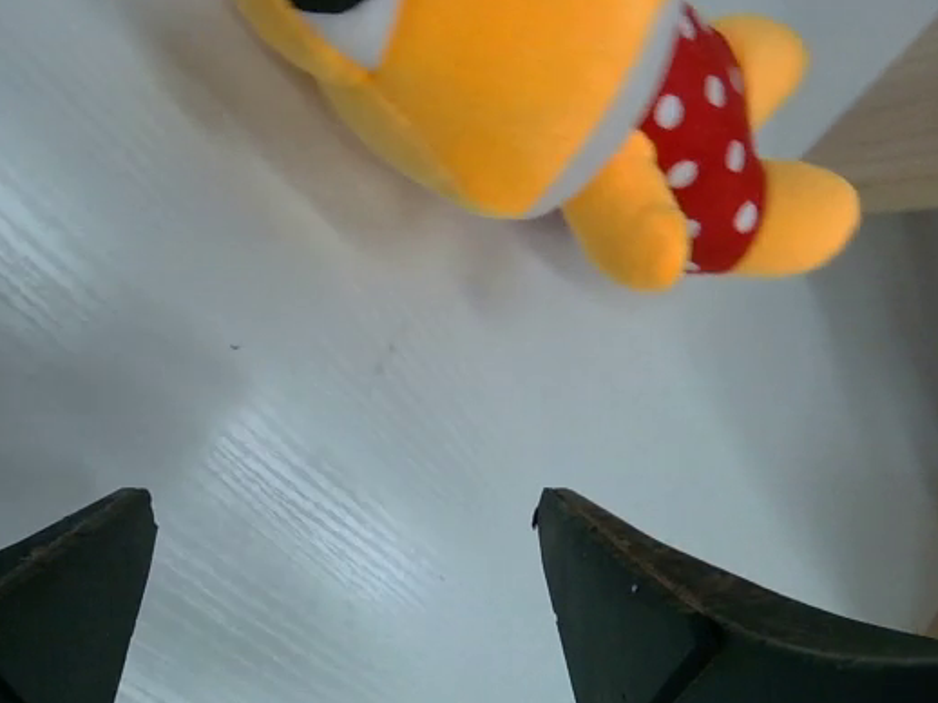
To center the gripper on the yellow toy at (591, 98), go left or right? For the yellow toy at (591, 98), it's right.
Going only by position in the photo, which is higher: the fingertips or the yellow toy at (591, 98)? The yellow toy at (591, 98) is higher in the photo.
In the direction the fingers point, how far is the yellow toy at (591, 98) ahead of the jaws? 6.8 cm in the pointing direction.
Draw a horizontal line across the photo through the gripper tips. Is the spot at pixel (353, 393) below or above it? The spot at pixel (353, 393) appears above the gripper tips in the photo.
